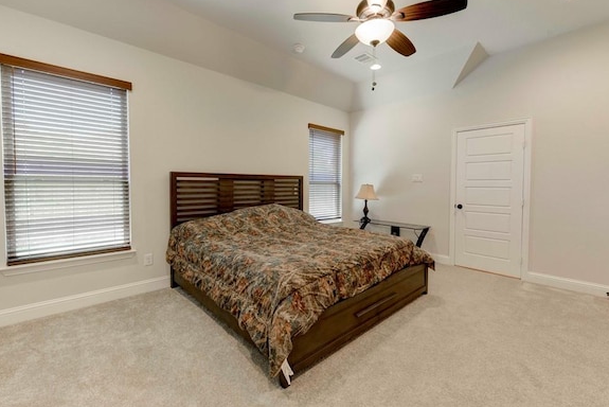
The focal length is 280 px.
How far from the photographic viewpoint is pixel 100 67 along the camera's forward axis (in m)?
2.69

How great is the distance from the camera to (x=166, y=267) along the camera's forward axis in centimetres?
319

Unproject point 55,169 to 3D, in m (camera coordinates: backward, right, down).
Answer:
(-2.56, -2.23, -0.31)

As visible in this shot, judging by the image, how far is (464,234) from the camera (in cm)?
383

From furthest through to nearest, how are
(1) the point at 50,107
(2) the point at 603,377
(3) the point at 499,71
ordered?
(3) the point at 499,71, (1) the point at 50,107, (2) the point at 603,377

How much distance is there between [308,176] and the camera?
4.63 m

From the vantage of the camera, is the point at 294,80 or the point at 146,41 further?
the point at 294,80

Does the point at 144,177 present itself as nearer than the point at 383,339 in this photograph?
No

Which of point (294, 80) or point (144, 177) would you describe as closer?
point (144, 177)

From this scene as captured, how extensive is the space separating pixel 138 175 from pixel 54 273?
3.64 feet

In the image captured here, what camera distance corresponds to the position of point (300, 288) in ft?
5.62

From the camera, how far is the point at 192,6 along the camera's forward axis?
2640 mm

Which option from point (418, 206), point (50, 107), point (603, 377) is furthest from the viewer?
point (418, 206)

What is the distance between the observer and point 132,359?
6.30 feet

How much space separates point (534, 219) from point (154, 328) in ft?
13.6

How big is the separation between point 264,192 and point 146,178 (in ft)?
4.83

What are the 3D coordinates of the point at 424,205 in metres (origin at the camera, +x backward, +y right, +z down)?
(-4.23, 1.87, 0.02)

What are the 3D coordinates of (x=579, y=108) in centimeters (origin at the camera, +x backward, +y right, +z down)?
(-284, 300, -103)

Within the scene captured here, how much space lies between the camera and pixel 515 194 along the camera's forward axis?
10.9 ft

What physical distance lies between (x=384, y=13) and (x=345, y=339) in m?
2.41

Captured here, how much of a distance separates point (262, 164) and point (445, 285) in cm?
283

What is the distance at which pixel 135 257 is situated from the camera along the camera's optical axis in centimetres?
299

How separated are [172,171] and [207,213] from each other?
63cm
